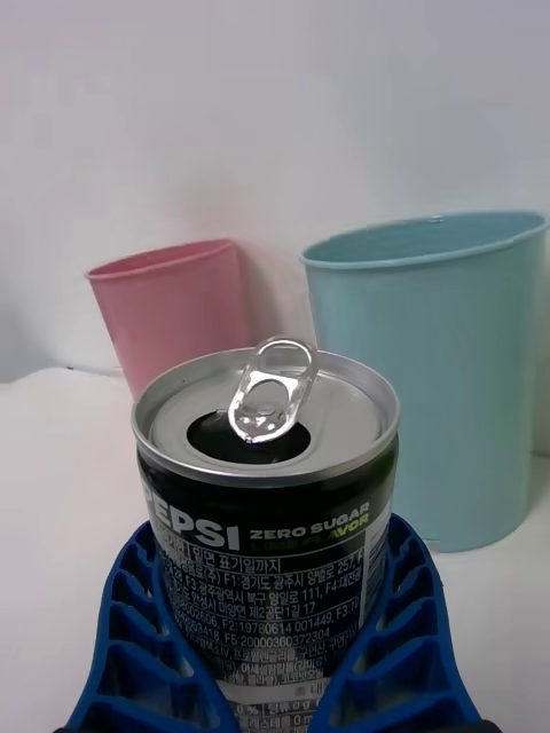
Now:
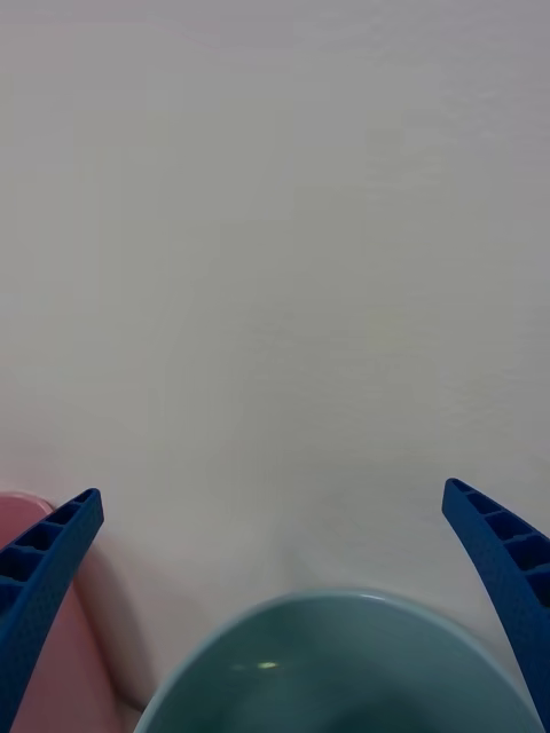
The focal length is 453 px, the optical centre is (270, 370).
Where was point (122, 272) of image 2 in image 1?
[294, 23]
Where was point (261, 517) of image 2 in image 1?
[372, 184]
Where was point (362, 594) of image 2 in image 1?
[435, 211]
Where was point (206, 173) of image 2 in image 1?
out of view
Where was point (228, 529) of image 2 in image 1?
[350, 205]
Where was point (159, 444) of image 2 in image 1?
[308, 150]
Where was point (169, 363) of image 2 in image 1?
[319, 82]
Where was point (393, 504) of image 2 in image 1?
[454, 139]
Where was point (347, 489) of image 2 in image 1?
[426, 138]
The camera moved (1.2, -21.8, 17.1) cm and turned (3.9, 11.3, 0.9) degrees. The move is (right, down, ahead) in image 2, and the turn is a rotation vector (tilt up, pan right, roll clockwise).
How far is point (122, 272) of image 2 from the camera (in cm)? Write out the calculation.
Match in image 1: (294, 23)
Lens distortion: too large to triangulate
Estimated depth: about 21.6 cm
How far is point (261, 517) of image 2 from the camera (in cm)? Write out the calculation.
Match in image 1: (372, 184)
Lens distortion: small
Corrected for the turn = (372, 184) rotated by (-3.9, -11.3, -0.9) degrees = (277, 222)
Parallax in y = 222 - 517 = -295 px
Pixels from centre = 222 - 370 = -148 px
Depth = (focal length * move down - pixels from centre * move ahead) / parallax = (453 * (-21.8) - (-148) * 17.1) / (-295) = (-9875.4 - (-2530.8)) / (-295) = -7344.6 / (-295) = 24.9 cm
